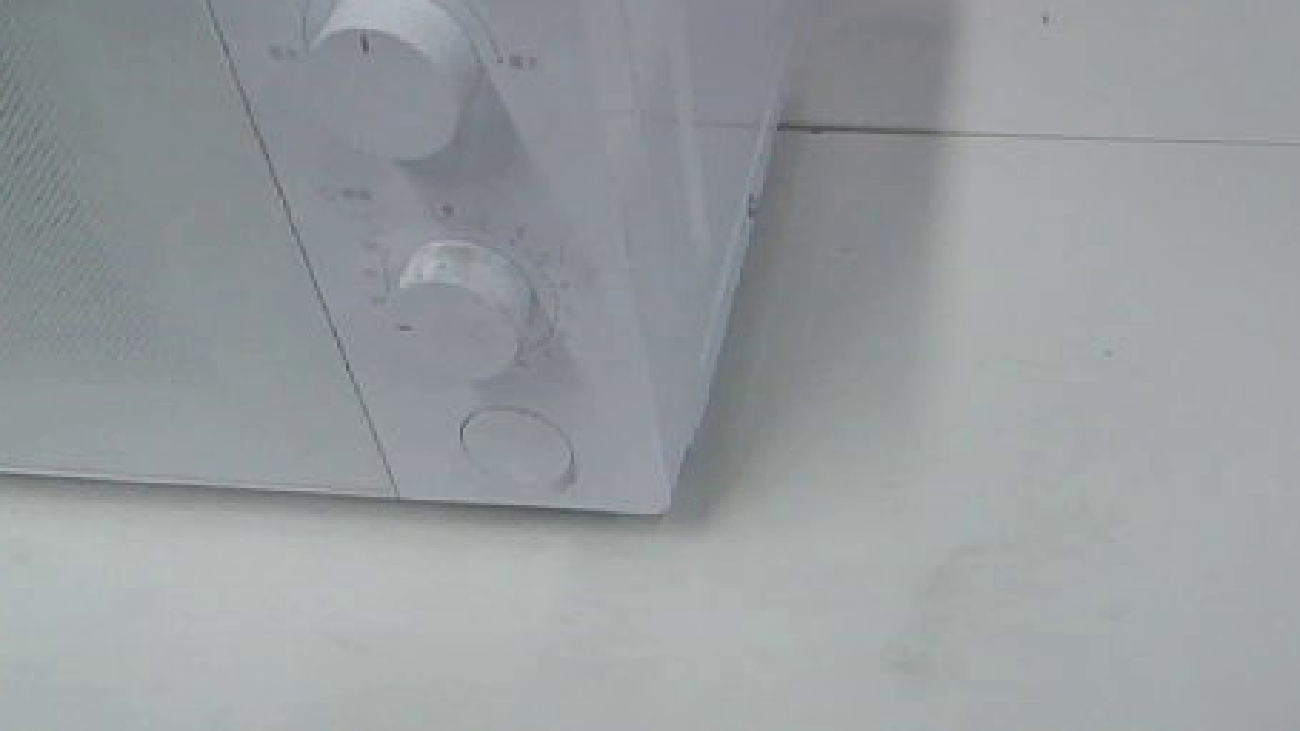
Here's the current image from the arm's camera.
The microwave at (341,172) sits 378 millimetres from the camera.
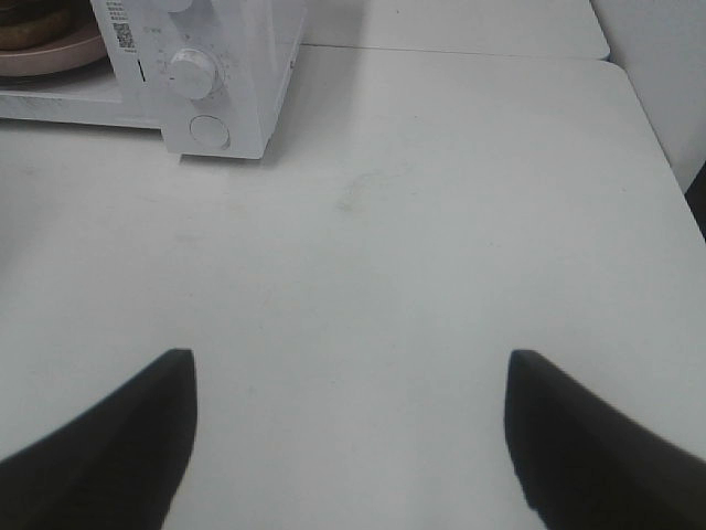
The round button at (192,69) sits 439 millimetres from the camera.
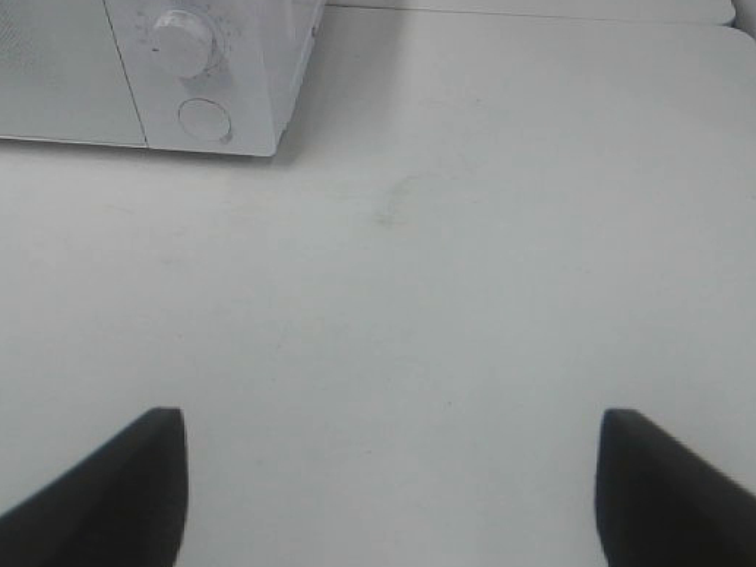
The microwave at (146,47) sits 465 millimetres from the camera.
